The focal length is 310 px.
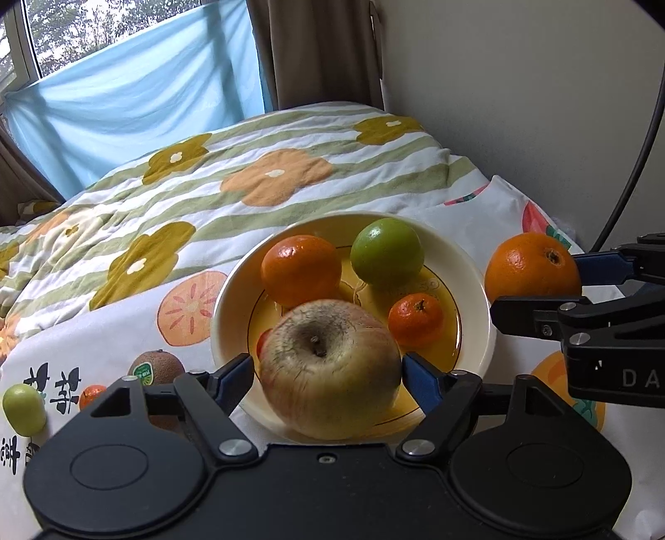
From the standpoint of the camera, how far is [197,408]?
0.252 feet

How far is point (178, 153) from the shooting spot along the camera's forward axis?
3.089 ft

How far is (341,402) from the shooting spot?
112 mm

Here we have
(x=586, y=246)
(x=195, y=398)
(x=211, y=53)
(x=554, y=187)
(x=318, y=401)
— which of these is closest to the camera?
(x=195, y=398)

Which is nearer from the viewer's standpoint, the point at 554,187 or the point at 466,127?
the point at 554,187

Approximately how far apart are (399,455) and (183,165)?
3.486ft

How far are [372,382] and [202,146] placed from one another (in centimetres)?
108.3

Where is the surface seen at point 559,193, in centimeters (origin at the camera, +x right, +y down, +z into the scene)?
(59.8, -24.4, 60.5)

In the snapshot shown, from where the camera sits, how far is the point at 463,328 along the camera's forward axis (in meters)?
0.209

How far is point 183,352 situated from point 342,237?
6.72 inches

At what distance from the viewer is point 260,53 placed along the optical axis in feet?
3.417

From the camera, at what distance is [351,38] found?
3.327 feet

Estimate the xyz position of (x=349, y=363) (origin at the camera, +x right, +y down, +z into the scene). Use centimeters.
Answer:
(0.8, 2.9, 11.5)

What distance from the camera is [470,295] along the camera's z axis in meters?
0.213

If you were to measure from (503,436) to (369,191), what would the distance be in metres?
0.655

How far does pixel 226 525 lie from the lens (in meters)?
0.040

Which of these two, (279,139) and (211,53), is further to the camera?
(211,53)
